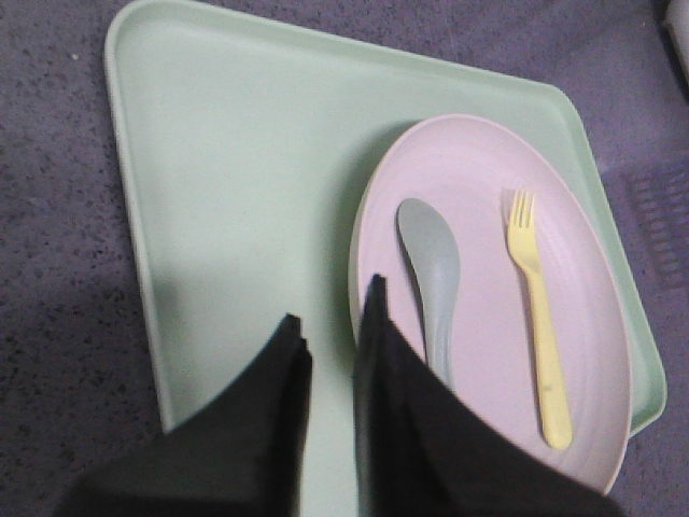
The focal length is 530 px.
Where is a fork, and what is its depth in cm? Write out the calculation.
Position in the image: (553, 408)
Edges: (516, 192), (558, 449)
Apparent size = √((558 - 516)² + (449 - 192)²) = 260 px
Physical size ≈ 15.6 cm
Depth = focal length · physical size / apparent size = 530 · 15.6 / 260 = 31.8 cm
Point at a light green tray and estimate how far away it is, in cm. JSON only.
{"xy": [256, 124], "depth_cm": 24.5}
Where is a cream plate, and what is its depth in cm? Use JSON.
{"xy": [463, 164], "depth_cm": 32.0}
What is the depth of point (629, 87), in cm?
56.2
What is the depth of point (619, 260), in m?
0.42
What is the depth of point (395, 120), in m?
0.31
